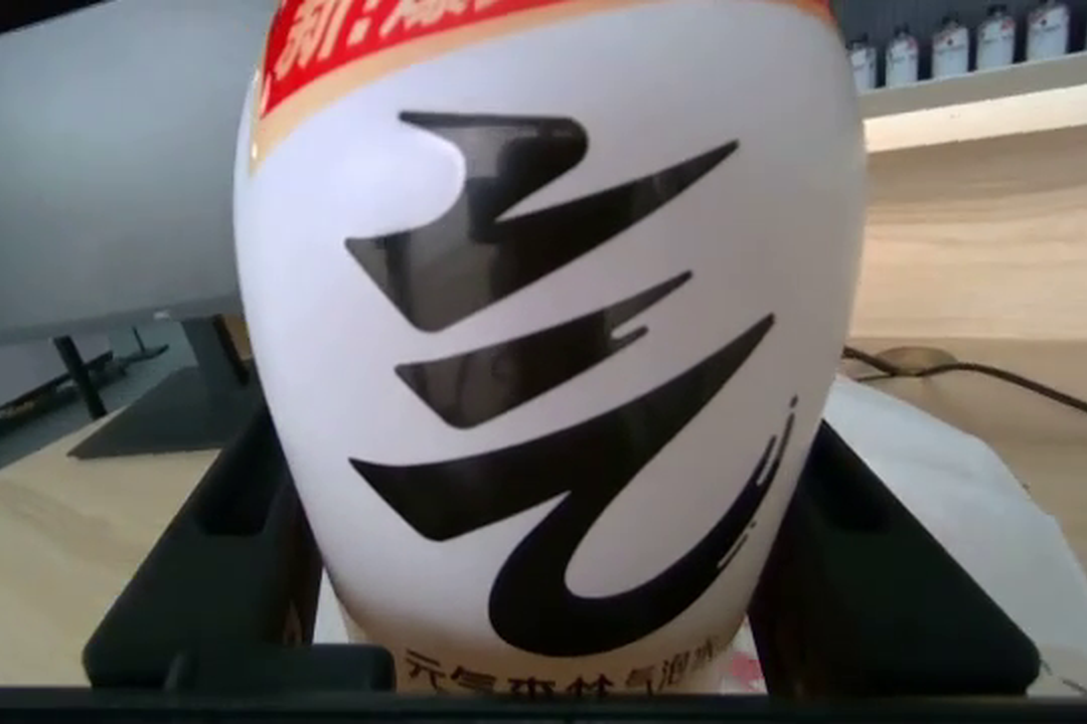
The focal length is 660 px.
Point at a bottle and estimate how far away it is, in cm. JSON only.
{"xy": [548, 248], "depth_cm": 5.6}
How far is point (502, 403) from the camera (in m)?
0.06
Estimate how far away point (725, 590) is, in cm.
7.8
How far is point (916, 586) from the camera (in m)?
0.07
